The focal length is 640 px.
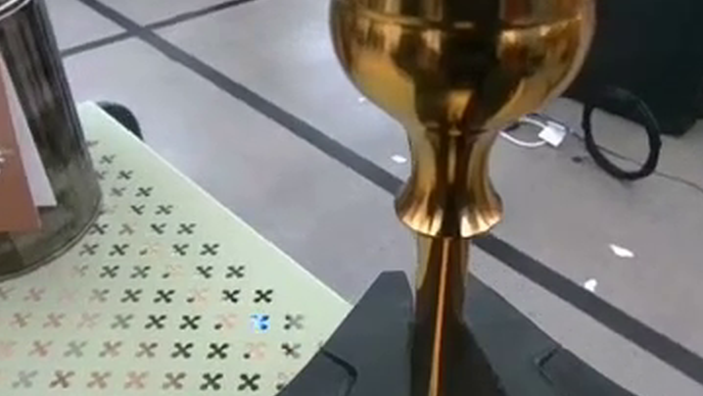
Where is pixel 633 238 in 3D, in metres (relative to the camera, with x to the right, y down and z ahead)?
(0.735, 0.105, 1.645)

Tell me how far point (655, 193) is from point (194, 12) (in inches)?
82.69

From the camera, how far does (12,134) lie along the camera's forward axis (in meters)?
0.18

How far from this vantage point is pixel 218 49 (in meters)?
2.58

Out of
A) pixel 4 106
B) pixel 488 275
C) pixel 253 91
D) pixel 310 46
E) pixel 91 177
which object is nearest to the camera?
pixel 4 106

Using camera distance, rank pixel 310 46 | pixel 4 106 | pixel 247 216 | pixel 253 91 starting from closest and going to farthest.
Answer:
1. pixel 4 106
2. pixel 247 216
3. pixel 253 91
4. pixel 310 46

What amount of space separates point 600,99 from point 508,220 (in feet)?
1.96

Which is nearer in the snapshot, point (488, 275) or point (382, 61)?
point (382, 61)

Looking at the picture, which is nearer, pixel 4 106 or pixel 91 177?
pixel 4 106

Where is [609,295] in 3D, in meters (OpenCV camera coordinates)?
(0.611, 0.229, 1.496)

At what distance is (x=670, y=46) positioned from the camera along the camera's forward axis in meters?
1.86

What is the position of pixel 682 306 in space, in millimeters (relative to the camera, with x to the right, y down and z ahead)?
(768, 252, 1462)

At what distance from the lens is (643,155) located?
190.4 centimetres

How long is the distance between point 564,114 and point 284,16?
4.429 feet

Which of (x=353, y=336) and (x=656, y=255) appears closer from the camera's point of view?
(x=353, y=336)

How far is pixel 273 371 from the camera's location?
19.3 cm

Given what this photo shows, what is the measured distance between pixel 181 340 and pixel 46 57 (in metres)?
0.10

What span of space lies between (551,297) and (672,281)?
308mm

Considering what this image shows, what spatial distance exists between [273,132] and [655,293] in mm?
1227

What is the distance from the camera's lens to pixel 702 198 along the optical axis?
5.770 feet

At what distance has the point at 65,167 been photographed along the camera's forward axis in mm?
226

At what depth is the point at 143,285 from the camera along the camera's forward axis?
22.2 centimetres

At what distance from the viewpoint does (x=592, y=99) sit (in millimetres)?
1952
